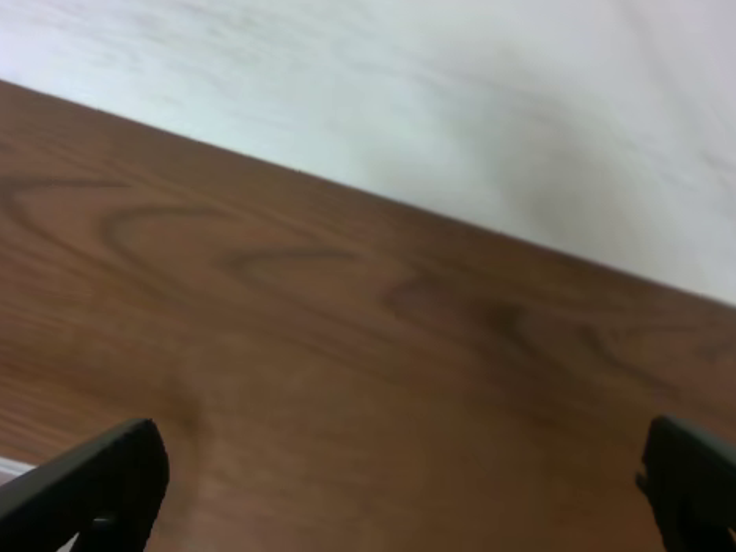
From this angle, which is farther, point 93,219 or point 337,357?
point 93,219

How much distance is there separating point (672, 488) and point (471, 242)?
38.3 centimetres

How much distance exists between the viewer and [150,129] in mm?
476

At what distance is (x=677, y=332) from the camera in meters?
0.440

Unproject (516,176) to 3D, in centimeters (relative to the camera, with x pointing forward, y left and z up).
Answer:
(38.7, -11.5, 7.6)

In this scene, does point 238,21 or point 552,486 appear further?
point 552,486

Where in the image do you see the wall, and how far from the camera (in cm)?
(526, 85), 31.0 cm

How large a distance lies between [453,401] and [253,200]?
0.242 meters

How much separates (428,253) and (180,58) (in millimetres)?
248

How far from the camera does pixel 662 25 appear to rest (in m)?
0.255

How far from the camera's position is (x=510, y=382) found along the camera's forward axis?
0.405 m

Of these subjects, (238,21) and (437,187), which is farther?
(437,187)

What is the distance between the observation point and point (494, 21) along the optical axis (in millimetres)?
281

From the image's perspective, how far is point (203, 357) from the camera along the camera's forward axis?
39.1 cm

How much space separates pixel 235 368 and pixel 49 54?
0.301 meters

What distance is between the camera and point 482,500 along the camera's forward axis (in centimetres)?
36.4

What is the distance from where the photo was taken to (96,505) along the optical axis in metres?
0.079

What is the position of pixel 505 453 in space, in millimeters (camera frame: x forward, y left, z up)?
(380, -104, -134)
